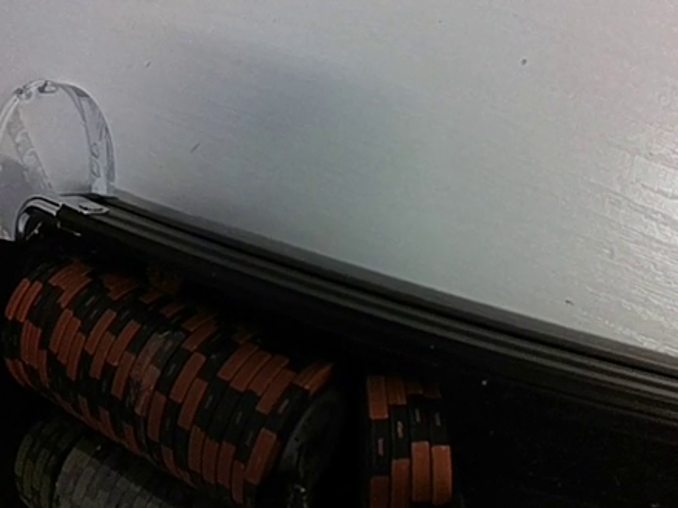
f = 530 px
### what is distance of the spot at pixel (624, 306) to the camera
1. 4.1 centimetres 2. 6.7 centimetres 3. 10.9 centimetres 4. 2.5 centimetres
3

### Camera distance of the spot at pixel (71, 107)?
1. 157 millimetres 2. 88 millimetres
1

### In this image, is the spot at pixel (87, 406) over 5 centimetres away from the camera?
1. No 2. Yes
2

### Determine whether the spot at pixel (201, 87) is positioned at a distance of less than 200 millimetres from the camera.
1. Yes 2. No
1

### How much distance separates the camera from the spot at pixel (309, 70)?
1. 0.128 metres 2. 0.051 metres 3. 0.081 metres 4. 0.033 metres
1

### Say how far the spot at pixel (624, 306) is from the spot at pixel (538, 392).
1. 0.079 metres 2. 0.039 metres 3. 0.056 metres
2

